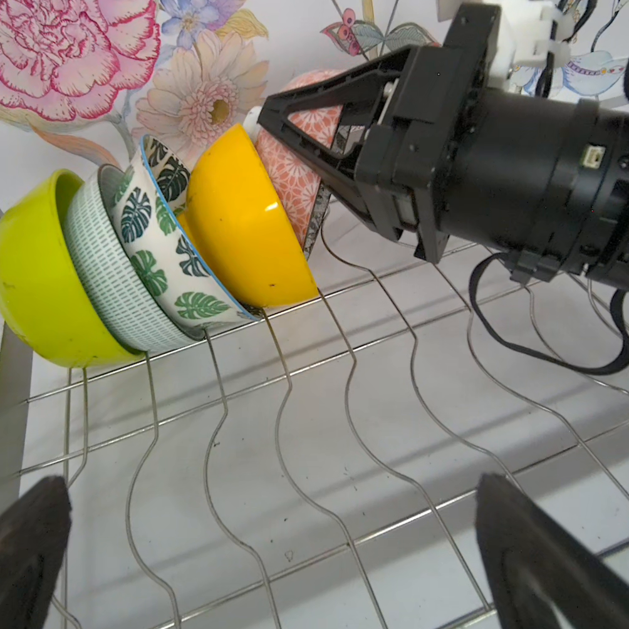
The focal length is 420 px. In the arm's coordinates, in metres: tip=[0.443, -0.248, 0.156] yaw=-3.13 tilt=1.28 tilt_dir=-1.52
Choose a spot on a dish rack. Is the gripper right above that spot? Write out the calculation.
Dish rack: at (176, 438)
Going straight down, the gripper lands at: (309, 627)
Gap right in the image ≈ -0.076 m
Gap up in the image ≈ 0.089 m
Image right, in the arm's axes = (cos(yaw), sin(yaw)) = (cos(-3.13), sin(-3.13)) = (-1.000, -0.012)
Image up, in the arm's axes = (-sin(yaw), cos(yaw)) = (0.012, -1.000)
Move = gap right × image right + gap up × image up = -0.076 × (-1.000, -0.012) + 0.089 × (0.012, -1.000) = (0.077, -0.088) m
Goal = tip + move = (0.443, -0.248) + (0.077, -0.088) = (0.520, -0.336) m
Distance to move = √(0.077² + (-0.088)²) = 0.117 m
Lined up (within 0.02 m)? 0.117 ≥ 0.02, so no
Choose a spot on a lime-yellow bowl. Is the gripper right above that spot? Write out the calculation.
Lime-yellow bowl: at (42, 299)
Going straight down, the gripper lands at: (309, 627)
Gap right in the image ≈ -0.114 m
Gap up in the image ≈ 0.104 m
Image right, in the arm's axes = (cos(yaw), sin(yaw)) = (cos(-3.13), sin(-3.13)) = (-1.000, -0.012)
Image up, in the arm's axes = (-sin(yaw), cos(yaw)) = (0.012, -1.000)
Move = gap right × image right + gap up × image up = -0.114 × (-1.000, -0.012) + 0.104 × (0.012, -1.000) = (0.115, -0.103) m
Goal = tip + move = (0.443, -0.248) + (0.115, -0.103) = (0.558, -0.351) m
Distance to move = √(0.115² + (-0.103)²) = 0.154 m
Lined up (within 0.02 m)? 0.154 ≥ 0.02, so no
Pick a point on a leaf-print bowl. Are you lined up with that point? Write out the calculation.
Leaf-print bowl: at (172, 268)
Going straight down, the gripper lands at: (309, 627)
Gap right in the image ≈ -0.053 m
Gap up in the image ≈ 0.117 m
Image right, in the arm's axes = (cos(yaw), sin(yaw)) = (cos(-3.13), sin(-3.13)) = (-1.000, -0.012)
Image up, in the arm's axes = (-sin(yaw), cos(yaw)) = (0.012, -1.000)
Move = gap right × image right + gap up × image up = -0.053 × (-1.000, -0.012) + 0.117 × (0.012, -1.000) = (0.054, -0.116) m
Goal = tip + move = (0.443, -0.248) + (0.054, -0.116) = (0.497, -0.364) m
Distance to move = √(0.054² + (-0.116)²) = 0.128 m
Lined up (within 0.02 m)? 0.128 ≥ 0.02, so no
